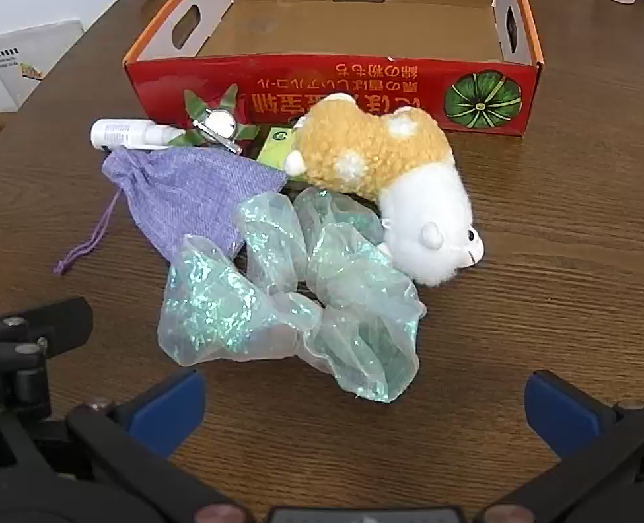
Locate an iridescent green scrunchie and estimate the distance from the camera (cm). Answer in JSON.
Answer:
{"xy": [294, 296], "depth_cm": 26.3}

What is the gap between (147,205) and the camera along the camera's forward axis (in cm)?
33.8

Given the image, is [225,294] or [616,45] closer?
[225,294]

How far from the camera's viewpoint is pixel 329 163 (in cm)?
28.8

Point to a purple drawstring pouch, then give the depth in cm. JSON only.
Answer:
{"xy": [189, 197], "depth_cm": 34.6}

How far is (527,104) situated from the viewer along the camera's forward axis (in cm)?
33.0

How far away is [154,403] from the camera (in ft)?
0.346

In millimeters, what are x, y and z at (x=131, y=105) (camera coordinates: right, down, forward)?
(-193, -154, 449)

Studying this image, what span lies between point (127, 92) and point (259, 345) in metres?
0.344

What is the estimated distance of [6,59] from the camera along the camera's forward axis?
3.562 feet

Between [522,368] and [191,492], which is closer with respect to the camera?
[191,492]

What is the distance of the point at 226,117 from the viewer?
0.361 meters

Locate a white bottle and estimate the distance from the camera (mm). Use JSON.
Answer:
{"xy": [129, 135], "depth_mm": 383}

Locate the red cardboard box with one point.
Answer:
[331, 84]

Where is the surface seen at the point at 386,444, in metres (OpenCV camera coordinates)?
(0.034, 0.100, 0.255)

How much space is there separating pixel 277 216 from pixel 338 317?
69 mm

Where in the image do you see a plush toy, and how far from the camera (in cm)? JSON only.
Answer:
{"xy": [400, 184], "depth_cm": 29.1}

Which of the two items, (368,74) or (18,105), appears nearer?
(368,74)

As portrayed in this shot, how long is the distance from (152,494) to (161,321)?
230 mm

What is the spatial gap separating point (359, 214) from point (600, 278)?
0.166 m

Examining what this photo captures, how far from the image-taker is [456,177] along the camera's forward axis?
29.2 centimetres

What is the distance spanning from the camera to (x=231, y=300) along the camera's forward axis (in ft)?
0.874
